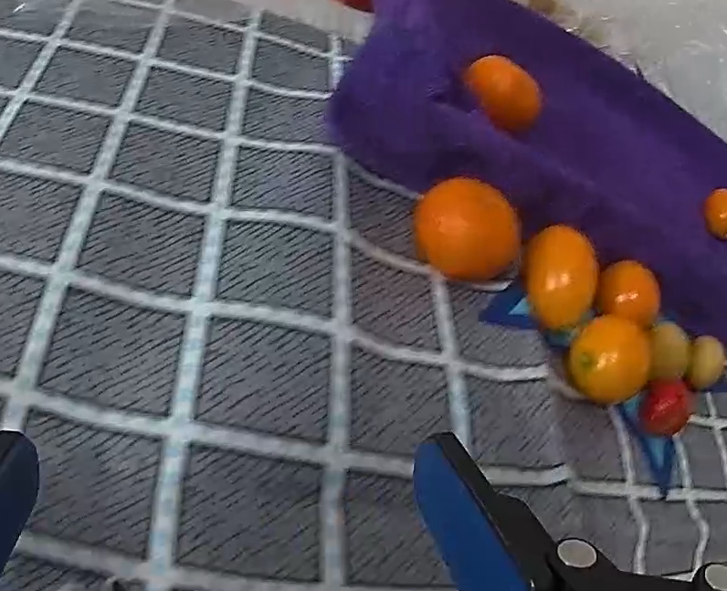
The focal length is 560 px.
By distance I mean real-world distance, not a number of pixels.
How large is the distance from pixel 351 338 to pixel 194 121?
0.105 m

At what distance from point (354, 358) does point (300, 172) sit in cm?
7.5

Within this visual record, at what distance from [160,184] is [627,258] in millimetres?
202

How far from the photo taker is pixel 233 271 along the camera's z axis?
0.169 metres

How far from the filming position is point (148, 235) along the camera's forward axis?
0.166m

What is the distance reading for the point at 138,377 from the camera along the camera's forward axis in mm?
139

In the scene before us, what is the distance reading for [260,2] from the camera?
0.857ft

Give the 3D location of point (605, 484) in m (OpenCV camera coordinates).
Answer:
(0.092, 0.067, 0.184)

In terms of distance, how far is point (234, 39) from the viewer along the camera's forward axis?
24.0 centimetres

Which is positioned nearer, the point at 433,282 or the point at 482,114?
the point at 433,282

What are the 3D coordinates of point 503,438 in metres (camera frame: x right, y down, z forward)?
(0.047, 0.046, 0.176)

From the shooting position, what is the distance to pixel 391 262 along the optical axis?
20.3 centimetres

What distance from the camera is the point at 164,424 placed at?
0.135 meters

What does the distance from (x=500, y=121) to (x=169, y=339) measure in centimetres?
19.1

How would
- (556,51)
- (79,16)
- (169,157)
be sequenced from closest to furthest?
(169,157) < (79,16) < (556,51)

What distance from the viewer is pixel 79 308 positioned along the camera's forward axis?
142 millimetres

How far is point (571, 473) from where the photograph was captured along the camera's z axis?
0.174 metres

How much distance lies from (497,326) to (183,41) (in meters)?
0.181

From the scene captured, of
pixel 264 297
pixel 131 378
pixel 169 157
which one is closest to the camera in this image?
pixel 131 378

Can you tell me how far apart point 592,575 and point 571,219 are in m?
0.179

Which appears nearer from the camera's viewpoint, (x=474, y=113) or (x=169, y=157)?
(x=169, y=157)

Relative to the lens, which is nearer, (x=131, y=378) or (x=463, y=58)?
(x=131, y=378)

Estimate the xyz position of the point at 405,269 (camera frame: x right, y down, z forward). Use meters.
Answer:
(0.015, -0.009, 0.205)
